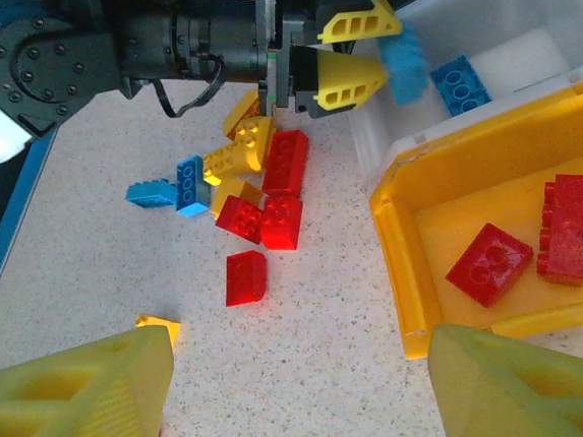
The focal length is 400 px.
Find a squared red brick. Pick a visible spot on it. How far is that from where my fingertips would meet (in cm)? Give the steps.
Where the fingertips would meet: pixel (299, 344), depth ≈ 9.3 cm
Squared red brick: pixel (566, 229), depth ≈ 23.6 cm
Forward = object depth − fingertip depth = 23.6 − 9.3 = 14.3 cm
Right of the fingertips ≈ 16.2 cm
Down from the fingertips ≈ -1.5 cm
Total distance = √(forward² + right² + down²) = √(14.3² + 16.2² + (-1.5)²) = 21.7 cm
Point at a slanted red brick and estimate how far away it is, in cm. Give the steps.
Pixel: (488, 264)
Edge pixels: (468, 294), (512, 237)
Size in pixels = √((512 − 468)² + (294 − 237)²) = 72 px
Physical size ≈ 4.7 cm
Depth = focal length × physical size ÷ size in pixels = 400 × 4.7 ÷ 72 = 26.1 cm
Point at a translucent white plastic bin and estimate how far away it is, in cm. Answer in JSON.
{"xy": [536, 4], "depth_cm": 29.5}
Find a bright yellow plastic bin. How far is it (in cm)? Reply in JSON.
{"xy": [405, 255], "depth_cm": 27.0}
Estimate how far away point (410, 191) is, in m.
0.287
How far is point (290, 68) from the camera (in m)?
0.272
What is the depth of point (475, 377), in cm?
7.1
